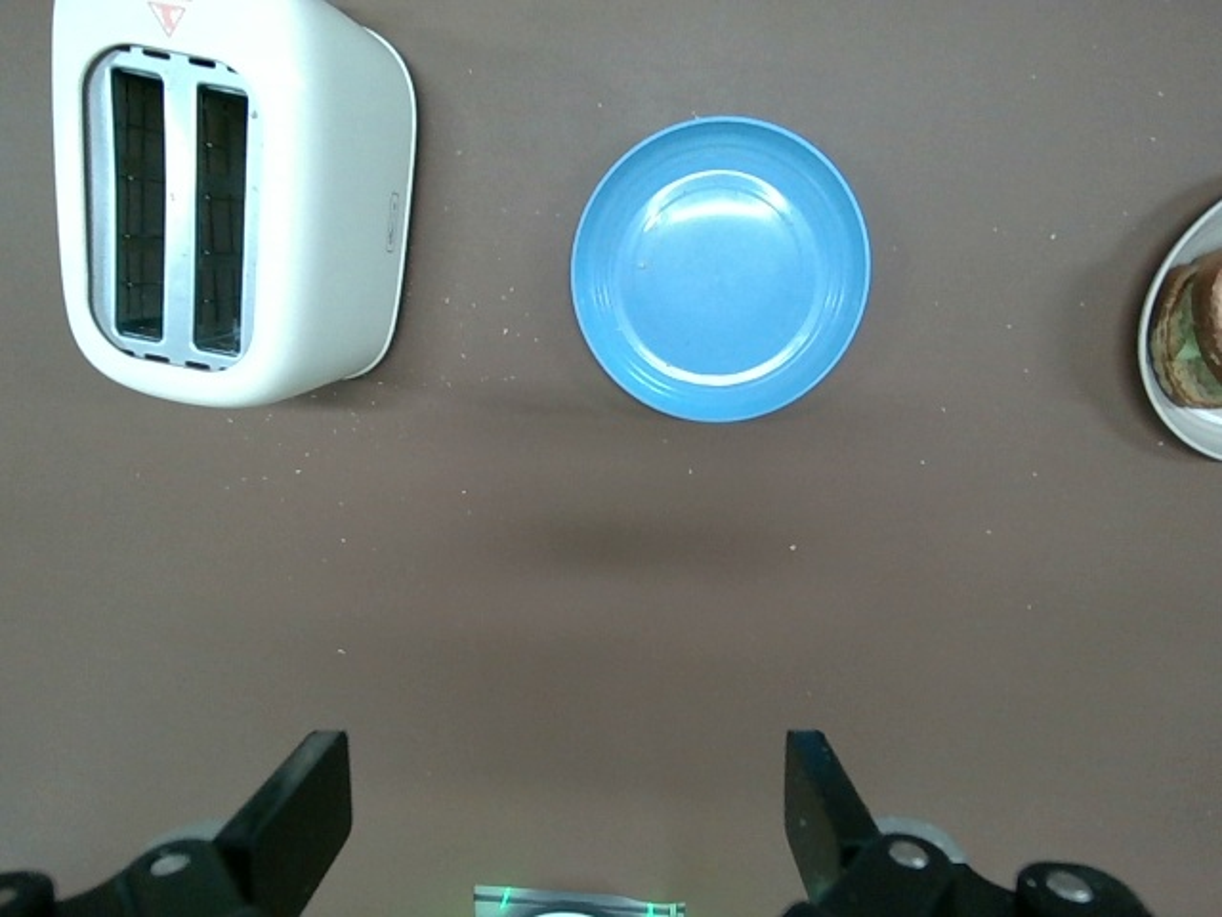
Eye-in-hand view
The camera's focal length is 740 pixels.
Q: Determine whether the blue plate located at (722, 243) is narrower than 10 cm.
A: no
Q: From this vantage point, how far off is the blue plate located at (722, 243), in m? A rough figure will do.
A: ~0.50 m
